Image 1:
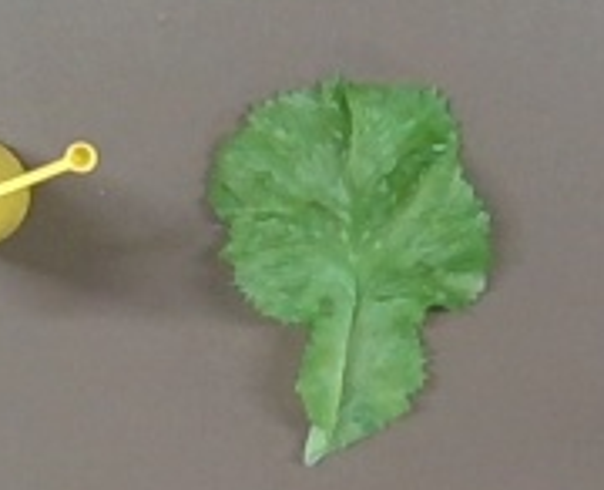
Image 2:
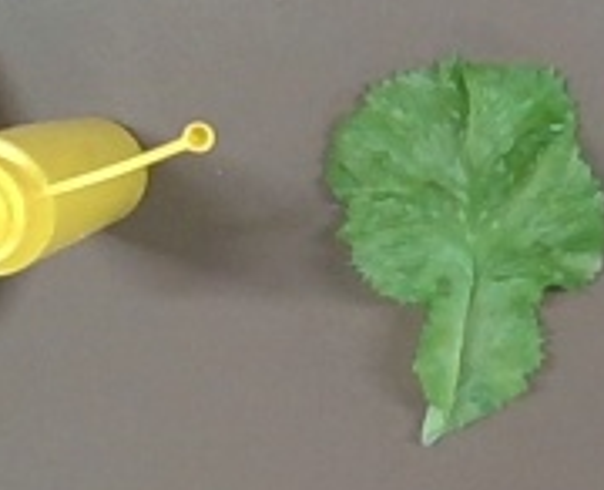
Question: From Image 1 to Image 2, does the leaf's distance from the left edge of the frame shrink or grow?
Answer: Grow.

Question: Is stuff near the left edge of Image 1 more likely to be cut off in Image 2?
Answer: No.

